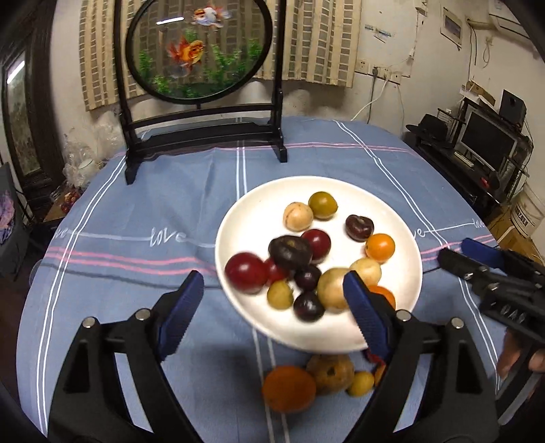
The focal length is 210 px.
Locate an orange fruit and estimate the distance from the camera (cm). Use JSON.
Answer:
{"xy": [289, 388], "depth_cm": 11.8}

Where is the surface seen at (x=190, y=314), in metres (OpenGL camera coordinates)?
(-0.041, -0.049, -0.091)

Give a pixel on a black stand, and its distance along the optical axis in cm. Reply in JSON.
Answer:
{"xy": [200, 136], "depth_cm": 42.2}

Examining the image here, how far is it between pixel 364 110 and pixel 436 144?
1.537 feet

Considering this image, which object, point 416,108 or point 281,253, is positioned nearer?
point 281,253

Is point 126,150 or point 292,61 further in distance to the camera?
point 292,61

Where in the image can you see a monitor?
[486, 142]

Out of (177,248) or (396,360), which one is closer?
(396,360)

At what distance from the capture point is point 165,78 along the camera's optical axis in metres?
0.31

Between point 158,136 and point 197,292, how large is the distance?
16.79 inches

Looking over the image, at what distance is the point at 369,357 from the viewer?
15.6 centimetres

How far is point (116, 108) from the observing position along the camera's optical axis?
81.4 cm

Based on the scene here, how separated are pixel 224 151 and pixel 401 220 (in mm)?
382

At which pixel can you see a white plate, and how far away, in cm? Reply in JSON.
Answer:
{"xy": [238, 218], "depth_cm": 26.7}

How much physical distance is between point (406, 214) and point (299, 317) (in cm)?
26.4

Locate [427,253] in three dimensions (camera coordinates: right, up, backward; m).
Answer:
(0.238, -0.057, -0.253)

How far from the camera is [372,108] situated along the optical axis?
1019 millimetres

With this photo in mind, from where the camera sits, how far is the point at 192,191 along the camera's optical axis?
1.101 feet

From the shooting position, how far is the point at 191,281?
100 millimetres

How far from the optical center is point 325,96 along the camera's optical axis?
97.7 cm

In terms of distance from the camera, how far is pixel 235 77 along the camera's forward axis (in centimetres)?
35.5
